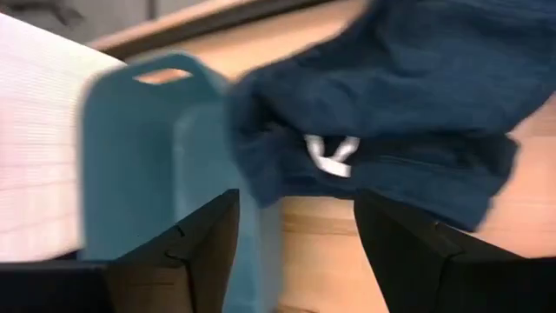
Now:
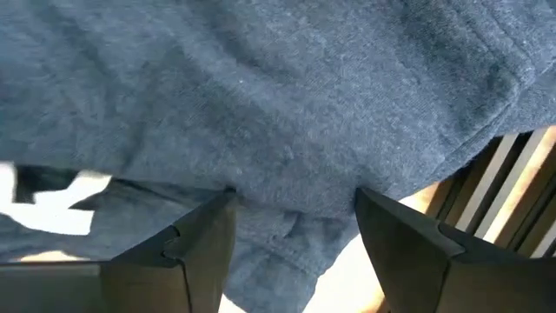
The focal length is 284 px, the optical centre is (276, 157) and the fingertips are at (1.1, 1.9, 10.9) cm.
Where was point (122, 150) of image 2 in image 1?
[364, 122]
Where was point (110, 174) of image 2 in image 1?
[359, 137]
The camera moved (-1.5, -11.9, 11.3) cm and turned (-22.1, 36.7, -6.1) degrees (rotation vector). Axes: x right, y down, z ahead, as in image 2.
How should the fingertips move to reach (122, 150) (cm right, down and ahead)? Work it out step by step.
In image 1: (364, 122)
Lens distortion: small
With the camera's turn undone = (364, 122) rotated by (22.1, -36.7, 6.1) degrees = (183, -5)
Parallax in y = -5 - 150 = -155 px
Pixels from centre = -5 - 157 = -162 px
Depth = (focal length * move down - pixels from centre * move ahead) / parallax = (284 * (-11.9) - (-162) * 11.3) / (-155) = (-3379.6 - (-1830.6)) / (-155) = -1549 / (-155) = 10.0 cm
Right of the camera = (x - centre x) * depth / focal length = (122 - 276) * 10.0 / 284 = -5.4 cm
Down from the camera = (y - centre y) * depth / focal length = (150 - 157) * 10.0 / 284 = -0.2 cm
Offset = (right, down, depth) - fingertips = (-5.4, -0.2, 10.0) - (1.1, 1.9, 10.9) = (-6.5, -2.1, -0.9) cm
Between the fingers? no
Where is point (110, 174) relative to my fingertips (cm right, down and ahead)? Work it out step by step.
In image 1: (359, 137)
Lens distortion: small
With the camera's turn undone = (359, 137) rotated by (22.1, -36.7, 6.1) degrees = (176, 12)
Parallax in y = 12 - 174 = -162 px
Pixels from centre = 12 - 157 = -145 px
Depth = (focal length * move down - pixels from centre * move ahead) / parallax = (284 * (-11.9) - (-145) * 11.3) / (-162) = (-3379.6 - (-1638.5)) / (-162) = -1741.1 / (-162) = 10.7 cm
Right of the camera = (x - centre x) * depth / focal length = (110 - 276) * 10.7 / 284 = -6.3 cm
Down from the camera = (y - centre y) * depth / focal length = (174 - 157) * 10.7 / 284 = 0.6 cm
Offset = (right, down, depth) - fingertips = (-6.3, 0.6, 10.7) - (1.1, 1.9, 10.9) = (-7.4, -1.3, -0.2) cm
Between the fingers? no
